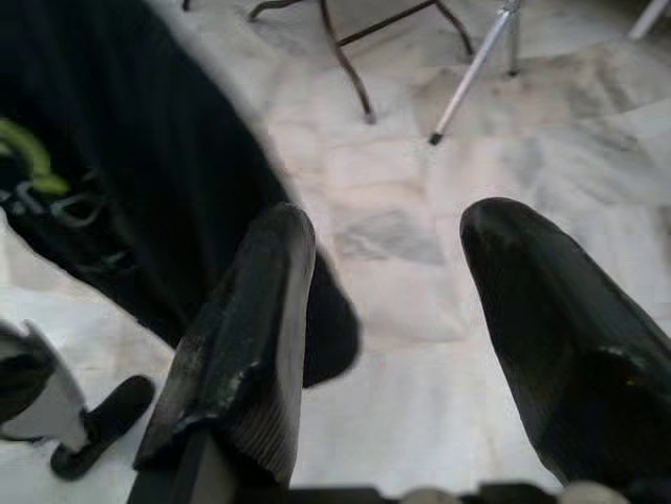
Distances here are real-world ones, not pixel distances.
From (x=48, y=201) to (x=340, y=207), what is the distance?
0.780 m

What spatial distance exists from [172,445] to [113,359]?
2.860 ft

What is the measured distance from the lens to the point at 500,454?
745 millimetres

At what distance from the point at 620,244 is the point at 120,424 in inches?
44.07

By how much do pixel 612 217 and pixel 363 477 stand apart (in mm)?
835

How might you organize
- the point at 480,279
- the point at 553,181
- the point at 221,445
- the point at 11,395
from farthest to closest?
the point at 553,181
the point at 11,395
the point at 480,279
the point at 221,445

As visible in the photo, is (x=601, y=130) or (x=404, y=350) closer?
(x=404, y=350)

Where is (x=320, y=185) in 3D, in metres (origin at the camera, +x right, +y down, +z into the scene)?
(-0.036, -0.159, 1.035)

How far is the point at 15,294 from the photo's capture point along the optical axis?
87.1cm

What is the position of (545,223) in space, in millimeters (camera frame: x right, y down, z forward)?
(41, -5, 81)

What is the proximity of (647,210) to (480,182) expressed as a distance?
410mm

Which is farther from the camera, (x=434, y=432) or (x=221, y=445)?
(x=434, y=432)

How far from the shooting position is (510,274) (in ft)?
0.243

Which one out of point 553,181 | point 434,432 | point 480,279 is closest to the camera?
point 480,279

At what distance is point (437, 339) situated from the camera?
851 millimetres

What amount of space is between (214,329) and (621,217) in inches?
46.93

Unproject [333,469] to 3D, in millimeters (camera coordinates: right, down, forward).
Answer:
(-2, 381, 726)

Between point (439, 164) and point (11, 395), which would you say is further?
point (439, 164)

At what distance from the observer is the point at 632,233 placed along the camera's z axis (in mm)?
988

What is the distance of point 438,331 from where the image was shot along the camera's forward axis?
0.860m

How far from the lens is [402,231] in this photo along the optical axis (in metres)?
0.977

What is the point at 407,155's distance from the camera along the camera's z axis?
3.613 ft

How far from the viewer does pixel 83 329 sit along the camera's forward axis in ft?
2.755
